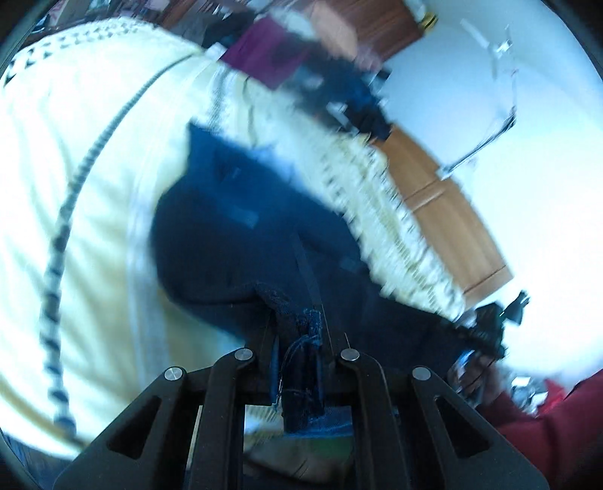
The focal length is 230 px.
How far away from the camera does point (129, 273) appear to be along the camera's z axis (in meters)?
0.19

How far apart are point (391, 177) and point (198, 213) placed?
1.46 m

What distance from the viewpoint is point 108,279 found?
0.17m

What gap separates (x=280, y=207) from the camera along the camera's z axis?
464mm

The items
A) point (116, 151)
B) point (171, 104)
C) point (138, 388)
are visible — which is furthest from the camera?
point (171, 104)

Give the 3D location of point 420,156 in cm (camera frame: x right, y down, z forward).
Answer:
(83.0, -65.1, 135.8)

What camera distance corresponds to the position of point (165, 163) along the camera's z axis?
0.30 meters

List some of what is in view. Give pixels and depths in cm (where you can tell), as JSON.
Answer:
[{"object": "red sleeve", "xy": [547, 426]}, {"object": "small navy blue garment", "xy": [234, 226], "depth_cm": 33.6}, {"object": "wooden cabinet", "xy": [449, 211], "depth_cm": 116.3}]

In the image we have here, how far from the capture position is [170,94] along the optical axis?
0.40 metres

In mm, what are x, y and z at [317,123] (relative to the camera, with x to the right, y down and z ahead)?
(123, -902, 1464)

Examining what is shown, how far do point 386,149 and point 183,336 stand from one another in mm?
1763

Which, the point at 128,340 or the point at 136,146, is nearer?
the point at 128,340

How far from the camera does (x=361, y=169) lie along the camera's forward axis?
119.4 centimetres

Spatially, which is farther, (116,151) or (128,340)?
(116,151)

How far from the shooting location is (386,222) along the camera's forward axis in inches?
39.66

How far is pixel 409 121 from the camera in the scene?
1.47 m

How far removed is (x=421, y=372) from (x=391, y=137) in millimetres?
1856

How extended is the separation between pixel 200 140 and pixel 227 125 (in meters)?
0.16
